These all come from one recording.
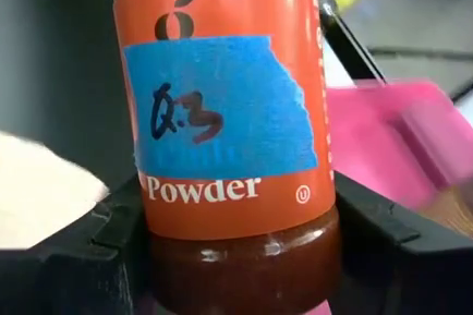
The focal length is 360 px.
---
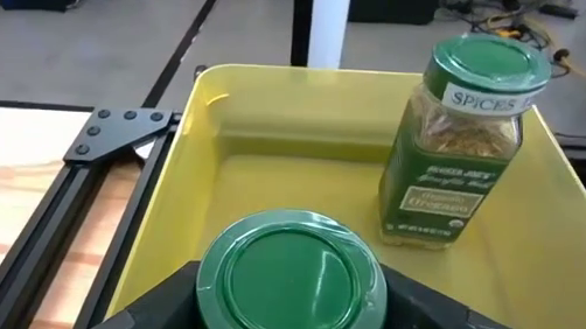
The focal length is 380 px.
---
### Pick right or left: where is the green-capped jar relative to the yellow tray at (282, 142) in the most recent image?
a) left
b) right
b

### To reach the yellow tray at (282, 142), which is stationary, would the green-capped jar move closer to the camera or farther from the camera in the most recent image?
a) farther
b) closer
a

